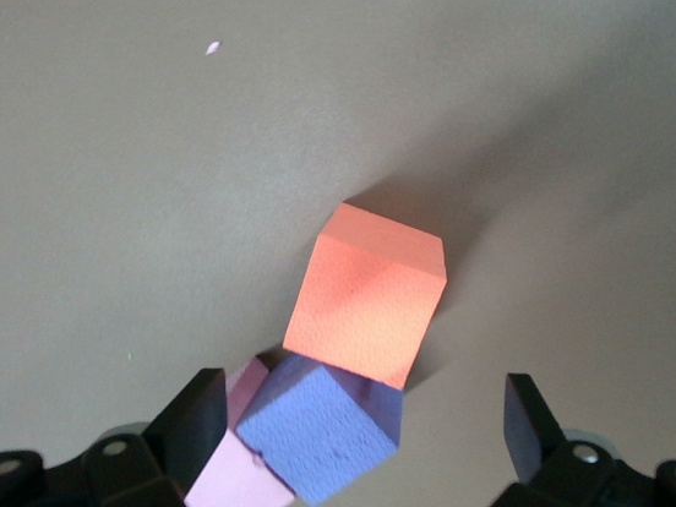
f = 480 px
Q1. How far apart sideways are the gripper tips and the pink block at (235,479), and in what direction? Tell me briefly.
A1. Estimate: 7.2 centimeters left.

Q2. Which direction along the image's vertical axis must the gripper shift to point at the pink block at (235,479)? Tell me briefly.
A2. That's a move down.

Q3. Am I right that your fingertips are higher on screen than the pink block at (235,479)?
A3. Yes.

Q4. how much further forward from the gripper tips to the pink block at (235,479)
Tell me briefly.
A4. The pink block at (235,479) is 7.1 centimeters ahead.

